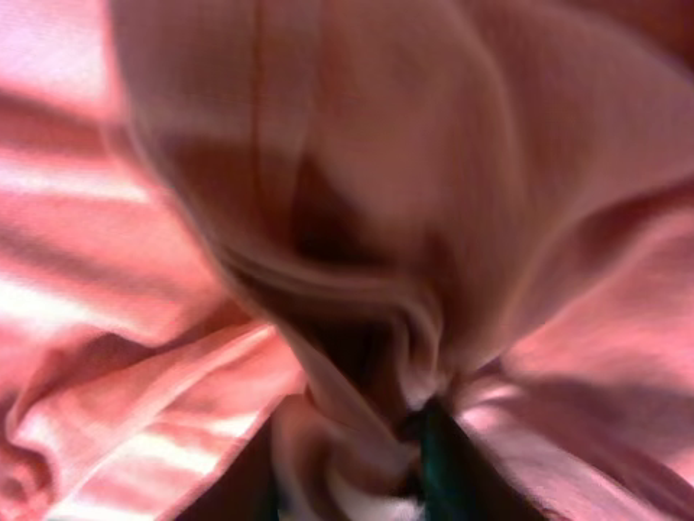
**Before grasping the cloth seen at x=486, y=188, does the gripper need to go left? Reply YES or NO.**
NO.

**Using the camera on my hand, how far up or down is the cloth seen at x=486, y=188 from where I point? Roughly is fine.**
Aligning the fingers with the cloth seen at x=486, y=188, as seen in the wrist camera, takes a vertical move of 0.05m up.

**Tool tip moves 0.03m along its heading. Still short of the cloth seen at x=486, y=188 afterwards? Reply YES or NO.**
NO.

